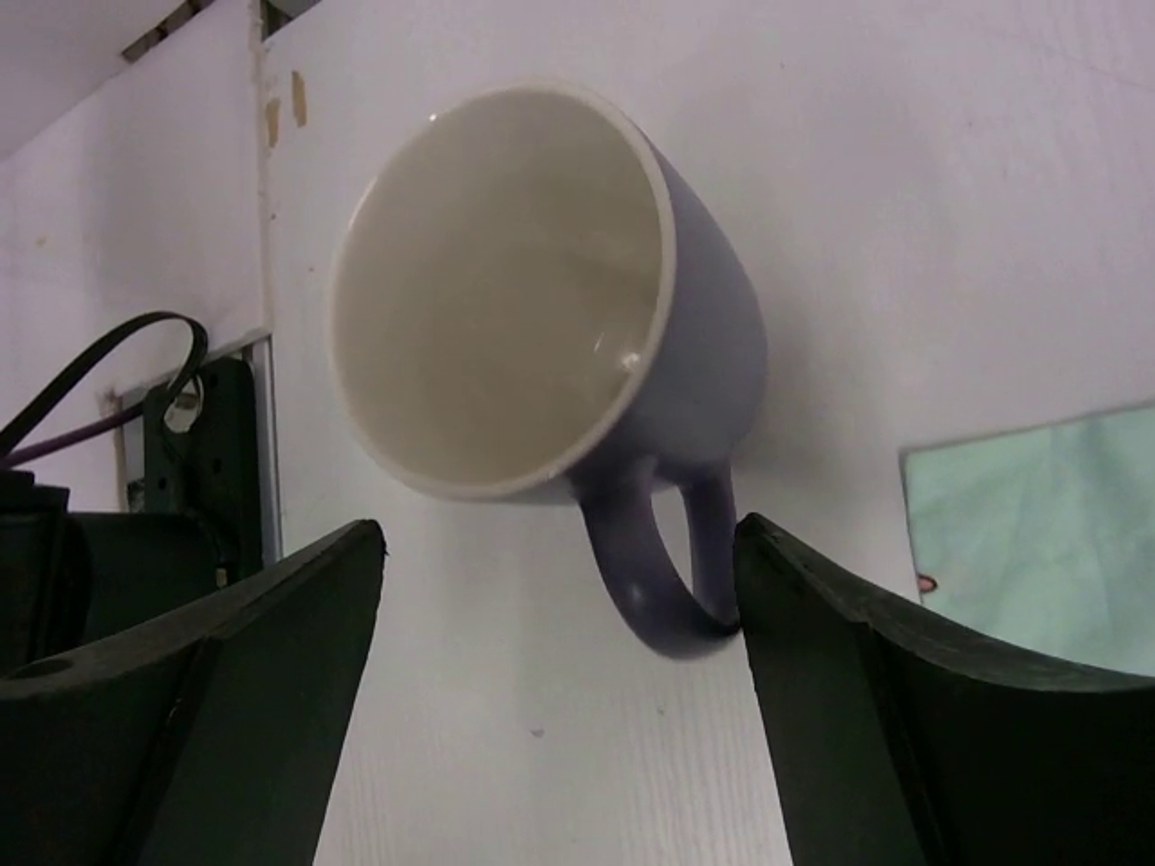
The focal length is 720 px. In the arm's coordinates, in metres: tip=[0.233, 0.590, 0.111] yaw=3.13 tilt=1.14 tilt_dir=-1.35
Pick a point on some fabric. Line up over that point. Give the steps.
Fabric: at (1033, 522)
Going straight down, the gripper lands at: (556, 530)
Offset right in the picture: about 0.093 m
Offset up in the picture: about 0.002 m
Picture right, in the arm's axes = (cos(yaw), sin(yaw)) = (cos(3.13), sin(3.13)) = (-1.000, 0.012)
Picture up, in the arm's axes = (-sin(yaw), cos(yaw)) = (-0.012, -1.000)
Move = offset right * picture right + offset up * picture up = 0.093 * (-1.000, 0.012) + 0.002 * (-0.012, -1.000) = (-0.093, -0.001) m
New position = tip + move = (0.233, 0.590) + (-0.093, -0.001) = (0.140, 0.589) m
Distance to move = sqrt((-0.093)^2 + (-0.001)^2) = 0.093 m
Lined up before the move (within 0.02 m)? 0.093 >= 0.02, so no
